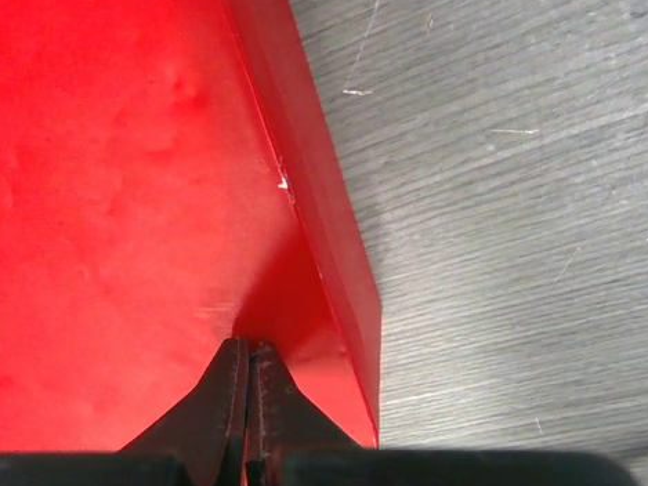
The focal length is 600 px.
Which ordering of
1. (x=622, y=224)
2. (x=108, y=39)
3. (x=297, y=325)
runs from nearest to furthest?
(x=108, y=39), (x=297, y=325), (x=622, y=224)

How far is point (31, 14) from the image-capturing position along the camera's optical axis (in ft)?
0.388

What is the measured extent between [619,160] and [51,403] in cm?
17.9

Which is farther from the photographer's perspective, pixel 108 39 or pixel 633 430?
pixel 633 430

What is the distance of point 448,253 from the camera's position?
0.665ft

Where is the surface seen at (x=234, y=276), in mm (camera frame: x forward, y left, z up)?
(141, 22, -8)

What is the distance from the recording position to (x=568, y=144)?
0.183 m

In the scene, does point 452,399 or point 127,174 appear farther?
point 452,399

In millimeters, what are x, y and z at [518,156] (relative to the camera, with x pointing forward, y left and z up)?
(186, -57, 25)

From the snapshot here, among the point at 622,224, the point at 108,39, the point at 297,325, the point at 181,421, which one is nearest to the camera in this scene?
the point at 181,421

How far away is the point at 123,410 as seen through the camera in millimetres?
160

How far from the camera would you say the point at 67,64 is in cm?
12.2

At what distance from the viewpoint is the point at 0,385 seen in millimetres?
163

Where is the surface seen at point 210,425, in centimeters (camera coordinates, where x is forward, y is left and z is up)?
(8.8, 1.7, -2.8)

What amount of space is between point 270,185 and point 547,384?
0.472 feet

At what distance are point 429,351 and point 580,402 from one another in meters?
0.058

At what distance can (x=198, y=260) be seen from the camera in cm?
14.0

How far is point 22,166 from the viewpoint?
133mm

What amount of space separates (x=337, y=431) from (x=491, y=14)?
5.04 inches

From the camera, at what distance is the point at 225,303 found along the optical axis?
0.144 metres

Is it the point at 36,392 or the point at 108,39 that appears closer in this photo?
the point at 108,39

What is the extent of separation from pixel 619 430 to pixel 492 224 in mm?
98

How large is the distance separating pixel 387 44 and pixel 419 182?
0.043m
